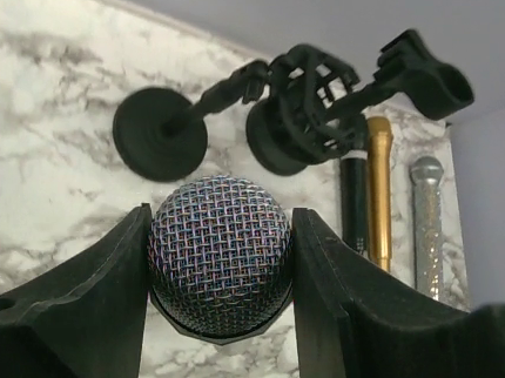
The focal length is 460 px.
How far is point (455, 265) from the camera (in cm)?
78.9
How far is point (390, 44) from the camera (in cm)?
45.1
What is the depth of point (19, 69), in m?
0.445
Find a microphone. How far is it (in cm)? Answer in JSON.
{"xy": [220, 241], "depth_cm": 11.0}
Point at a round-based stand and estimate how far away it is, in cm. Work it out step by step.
Pixel: (264, 149)
Edge pixels: (251, 110), (289, 175)
Size in the image = √((289 - 251)² + (175 - 110)²) = 75 px
Physical size ≈ 9.8 cm
Depth = focal length × physical size / size in the image = 460 × 9.8 / 75 = 60.1 cm
